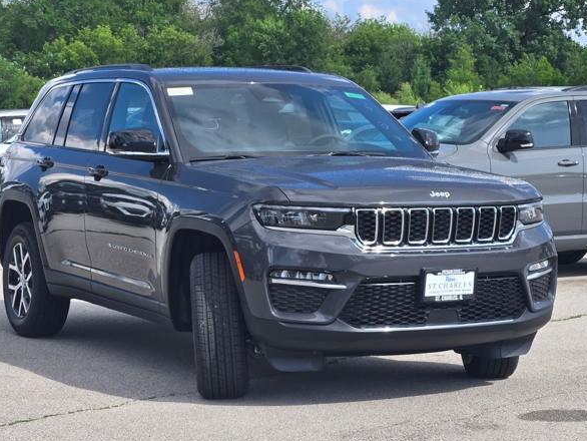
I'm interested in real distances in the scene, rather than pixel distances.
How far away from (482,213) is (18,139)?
4.28m

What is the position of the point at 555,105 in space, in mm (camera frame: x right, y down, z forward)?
(2507, -1098, 13429)

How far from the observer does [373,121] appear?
8.80 metres

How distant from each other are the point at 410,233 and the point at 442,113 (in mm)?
7019

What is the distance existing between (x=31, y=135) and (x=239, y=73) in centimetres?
212

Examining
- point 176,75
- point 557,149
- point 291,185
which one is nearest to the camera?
point 291,185

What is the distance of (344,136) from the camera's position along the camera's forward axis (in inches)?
330

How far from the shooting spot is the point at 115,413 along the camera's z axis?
23.2ft

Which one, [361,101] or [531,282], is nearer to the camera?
[531,282]

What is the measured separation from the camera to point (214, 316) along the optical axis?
705 cm

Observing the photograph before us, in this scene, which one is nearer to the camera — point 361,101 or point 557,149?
point 361,101

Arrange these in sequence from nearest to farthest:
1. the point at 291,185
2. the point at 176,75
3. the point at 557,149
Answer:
1. the point at 291,185
2. the point at 176,75
3. the point at 557,149

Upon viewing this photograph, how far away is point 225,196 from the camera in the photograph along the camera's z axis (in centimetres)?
717

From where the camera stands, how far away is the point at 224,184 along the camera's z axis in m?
7.26

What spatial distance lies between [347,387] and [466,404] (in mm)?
744

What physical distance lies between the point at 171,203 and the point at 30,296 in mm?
2370

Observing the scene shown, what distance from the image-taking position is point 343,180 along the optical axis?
23.4ft

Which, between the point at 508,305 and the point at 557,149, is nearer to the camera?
the point at 508,305

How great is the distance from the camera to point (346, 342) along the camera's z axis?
691 cm

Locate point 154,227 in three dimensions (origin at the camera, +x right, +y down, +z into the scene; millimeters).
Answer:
(-770, 36, 7769)

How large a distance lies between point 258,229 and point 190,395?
44.7 inches

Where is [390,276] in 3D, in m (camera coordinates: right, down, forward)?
(0.47, 0.27, 6.87)

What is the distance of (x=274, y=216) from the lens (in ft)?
22.7
